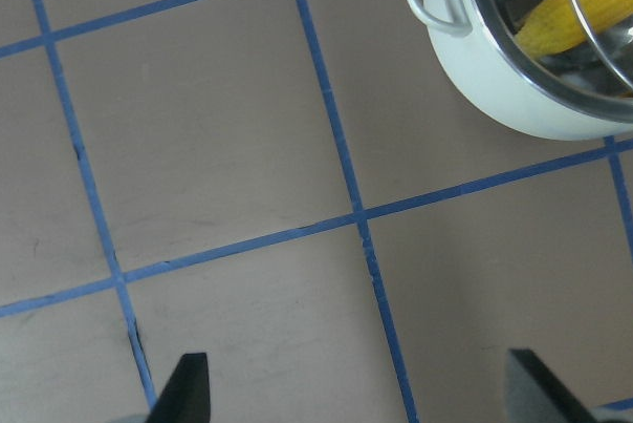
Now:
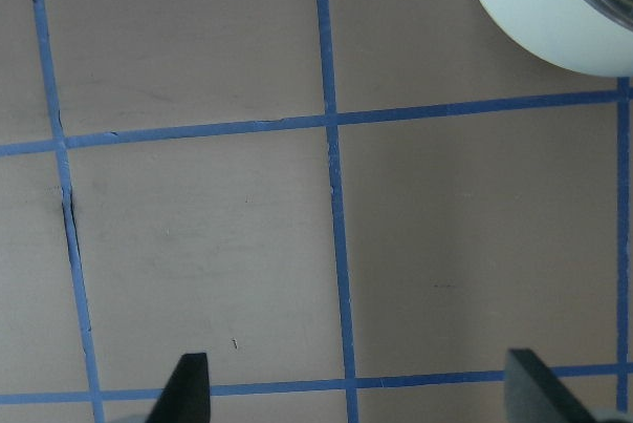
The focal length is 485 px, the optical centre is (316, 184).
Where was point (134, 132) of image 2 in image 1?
[185, 258]
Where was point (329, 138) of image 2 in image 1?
[361, 232]
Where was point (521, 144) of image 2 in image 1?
[532, 208]
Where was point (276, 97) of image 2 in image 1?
[307, 205]
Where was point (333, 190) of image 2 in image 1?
[373, 278]
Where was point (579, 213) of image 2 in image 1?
[596, 260]
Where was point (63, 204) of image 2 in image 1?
[129, 333]
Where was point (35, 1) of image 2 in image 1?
[79, 159]
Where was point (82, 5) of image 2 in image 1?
[122, 155]
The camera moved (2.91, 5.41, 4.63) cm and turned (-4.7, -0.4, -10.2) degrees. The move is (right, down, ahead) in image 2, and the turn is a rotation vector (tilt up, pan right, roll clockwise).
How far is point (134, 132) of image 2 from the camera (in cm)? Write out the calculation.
In image 1: (185, 258)
Lens distortion: small
Without the rotation = (185, 258) rotated by (4.7, 0.4, 10.2) degrees = (182, 194)
Disparity in y = 194 - 132 = 62 px
Pixels from centre = 194 - 184 = 10 px
Depth = (focal length · move down - pixels from centre · move ahead) / disparity = (485 · 5.41 - 10 · 4.63) / 62 = (2623.85 - 46.3) / 62 = 2577.55 / 62 = 41.6 cm
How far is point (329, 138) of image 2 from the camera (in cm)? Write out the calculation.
In image 1: (361, 232)
Lens distortion: small
Without the rotation = (361, 232) rotated by (4.7, 0.4, 10.2) degrees = (359, 200)
Disparity in y = 200 - 138 = 62 px
Pixels from centre = 200 - 184 = 16 px
Depth = (focal length · move down - pixels from centre · move ahead) / disparity = (485 · 5.41 - 16 · 4.63) / 62 = (2623.85 - 74.08) / 62 = 2549.77 / 62 = 41.1 cm
